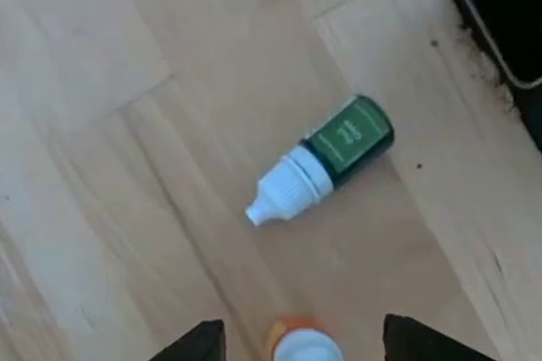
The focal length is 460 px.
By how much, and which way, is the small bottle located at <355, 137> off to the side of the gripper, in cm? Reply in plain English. For the fingers to line up with the small bottle located at <355, 137>, the hand should shift 1.6 centimetres to the right.
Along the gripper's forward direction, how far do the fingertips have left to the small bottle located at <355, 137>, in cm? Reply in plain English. The forward distance from the fingertips along the gripper's axis to the small bottle located at <355, 137> is 3.3 centimetres.
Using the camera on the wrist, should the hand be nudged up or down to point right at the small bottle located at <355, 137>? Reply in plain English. As shown by the wrist cam, the gripper reaches the small bottle located at <355, 137> in aim by moving up.
